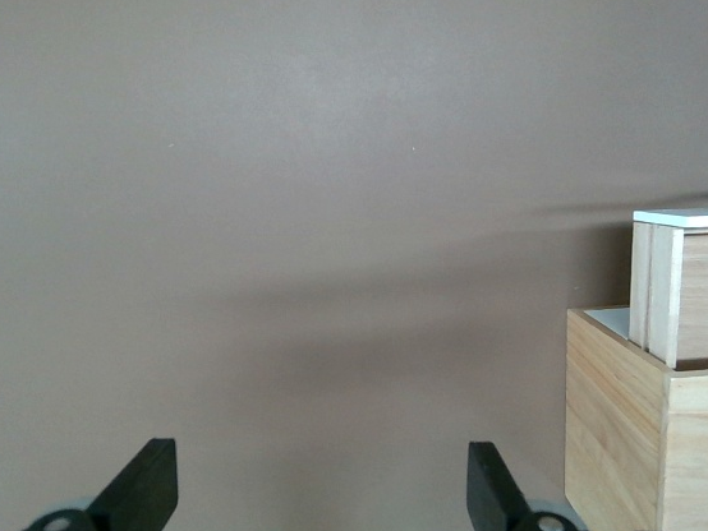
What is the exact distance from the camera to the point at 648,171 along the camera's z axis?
1.880ft

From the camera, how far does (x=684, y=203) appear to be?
580mm

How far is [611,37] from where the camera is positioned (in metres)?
0.545

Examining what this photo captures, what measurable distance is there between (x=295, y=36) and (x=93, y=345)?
0.442 m

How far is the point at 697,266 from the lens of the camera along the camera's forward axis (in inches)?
16.65

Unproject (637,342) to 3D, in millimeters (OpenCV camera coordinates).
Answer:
(280, 77, 486)

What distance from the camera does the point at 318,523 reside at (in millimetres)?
662

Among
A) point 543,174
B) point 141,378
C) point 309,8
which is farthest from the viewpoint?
point 141,378

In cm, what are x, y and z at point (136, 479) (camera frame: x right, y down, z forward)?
(-5.6, 5.5, 12.6)

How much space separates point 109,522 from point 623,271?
61.7 centimetres

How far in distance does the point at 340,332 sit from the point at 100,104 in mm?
383

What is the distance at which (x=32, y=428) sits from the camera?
0.632 meters

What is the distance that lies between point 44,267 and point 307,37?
41.3 cm

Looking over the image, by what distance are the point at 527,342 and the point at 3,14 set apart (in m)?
0.708

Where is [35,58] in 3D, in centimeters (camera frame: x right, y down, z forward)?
(-35.5, -23.1, 54.7)

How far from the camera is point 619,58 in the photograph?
550mm

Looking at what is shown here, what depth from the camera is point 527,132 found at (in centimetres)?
56.4

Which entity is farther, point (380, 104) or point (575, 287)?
point (575, 287)

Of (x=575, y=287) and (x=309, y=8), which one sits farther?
(x=575, y=287)

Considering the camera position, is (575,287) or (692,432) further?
(575,287)

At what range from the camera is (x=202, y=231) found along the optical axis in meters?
0.585

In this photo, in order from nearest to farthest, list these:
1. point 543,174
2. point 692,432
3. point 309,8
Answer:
point 692,432
point 309,8
point 543,174

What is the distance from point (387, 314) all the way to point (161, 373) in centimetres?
29.2
